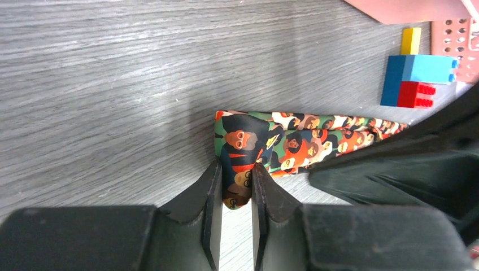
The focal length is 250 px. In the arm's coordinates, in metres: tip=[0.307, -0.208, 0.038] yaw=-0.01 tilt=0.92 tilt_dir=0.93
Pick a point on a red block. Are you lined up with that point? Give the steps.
Red block: pixel (416, 91)
Going straight down, the gripper lands at: (213, 157)
Gap right in the image ≈ 0.263 m
Gap up in the image ≈ 0.045 m
Image right, in the arm's axes = (cos(yaw), sin(yaw)) = (cos(-0.01), sin(-0.01)) = (1.000, -0.010)
Image up, in the arm's axes = (-sin(yaw), cos(yaw)) = (0.010, 1.000)
Move = gap right * image right + gap up * image up = 0.263 * (1.000, -0.010) + 0.045 * (0.010, 1.000) = (0.263, 0.042) m
Goal = tip + move = (0.307, -0.208) + (0.263, 0.042) = (0.570, -0.166) m
Length of the move = sqrt(0.263^2 + 0.042^2) = 0.266 m
Lined up (within 0.02 m)? 0.266 >= 0.02, so no
